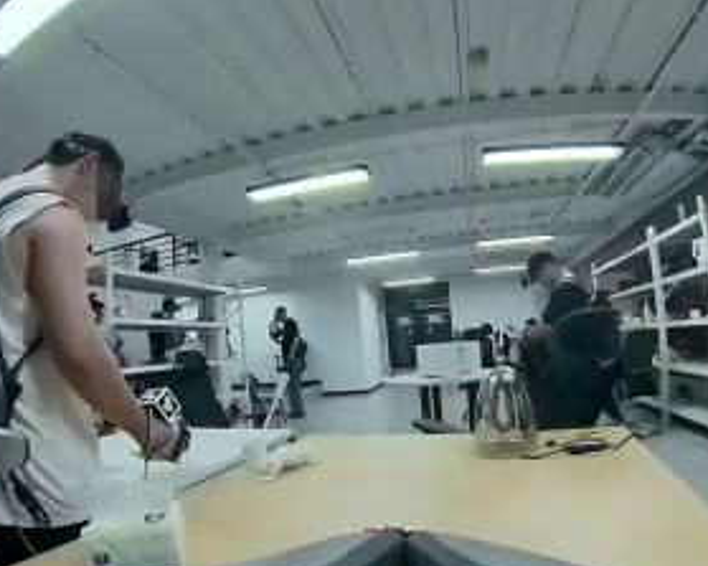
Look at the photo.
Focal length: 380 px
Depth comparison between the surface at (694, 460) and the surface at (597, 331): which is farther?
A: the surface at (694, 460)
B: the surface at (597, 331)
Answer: A: the surface at (694, 460)
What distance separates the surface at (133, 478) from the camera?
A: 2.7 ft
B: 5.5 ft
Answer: A: 2.7 ft
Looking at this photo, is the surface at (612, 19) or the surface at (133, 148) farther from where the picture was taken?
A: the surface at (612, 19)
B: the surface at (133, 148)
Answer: B: the surface at (133, 148)
